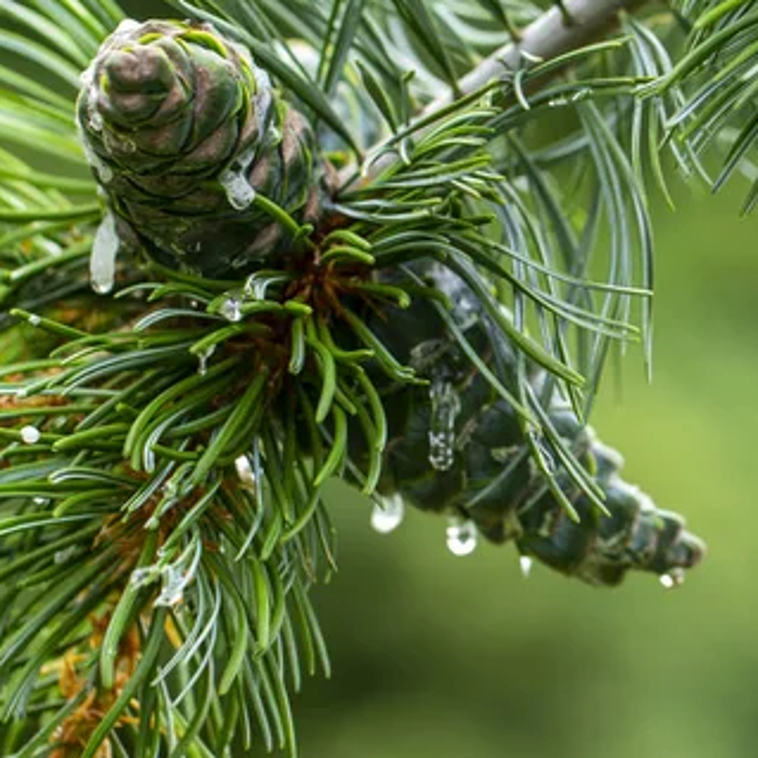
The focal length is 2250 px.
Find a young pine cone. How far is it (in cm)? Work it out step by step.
Pixel: (500, 457)
Endpoints: (374, 317), (676, 583)
Apparent size = √((676 − 374)² + (583 − 317)²) = 402 px
True size ≈ 7.1 cm
Depth = focal length × true size / apparent size = 2250 × 7.1 / 402 = 39.7 cm
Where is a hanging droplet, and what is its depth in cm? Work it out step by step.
Pixel: (443, 424)
Endpoints: (440, 469), (445, 379)
Apparent size = √((445 − 440)² + (469 − 379)²) = 90 px
True size ≈ 1.6 cm
Depth = focal length × true size / apparent size = 2250 × 1.6 / 90 = 40.0 cm
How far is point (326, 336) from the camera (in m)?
0.376
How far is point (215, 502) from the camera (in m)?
0.385
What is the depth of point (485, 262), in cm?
37.8
